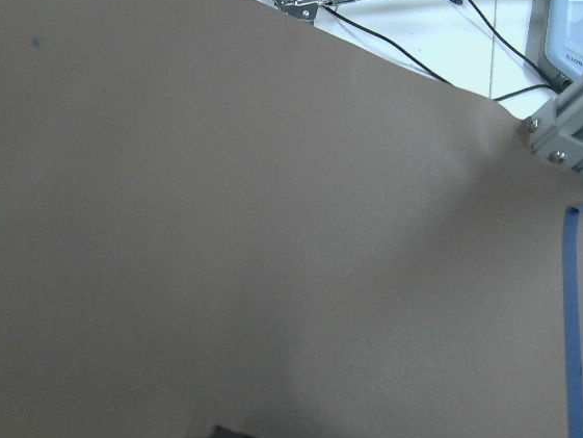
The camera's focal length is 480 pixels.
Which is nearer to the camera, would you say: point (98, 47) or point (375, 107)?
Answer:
Point (98, 47).
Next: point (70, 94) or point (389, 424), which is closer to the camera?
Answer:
Point (389, 424).
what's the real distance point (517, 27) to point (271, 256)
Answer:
51.5 cm.
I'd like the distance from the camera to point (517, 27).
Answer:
58.3 cm.
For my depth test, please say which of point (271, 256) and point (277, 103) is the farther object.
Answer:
Point (277, 103).
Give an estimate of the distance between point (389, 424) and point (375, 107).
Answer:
18.2 cm.
